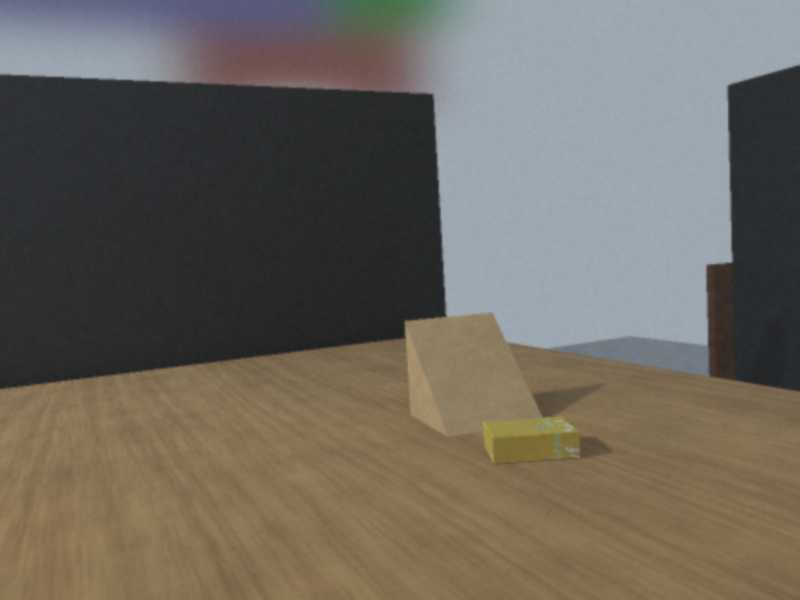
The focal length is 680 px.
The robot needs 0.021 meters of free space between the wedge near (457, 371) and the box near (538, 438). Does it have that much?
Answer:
yes
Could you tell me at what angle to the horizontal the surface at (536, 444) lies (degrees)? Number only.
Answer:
90
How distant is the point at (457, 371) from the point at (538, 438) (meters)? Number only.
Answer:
0.122
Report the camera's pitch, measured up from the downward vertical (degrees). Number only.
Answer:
86
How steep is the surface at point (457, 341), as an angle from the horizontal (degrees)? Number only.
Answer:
46
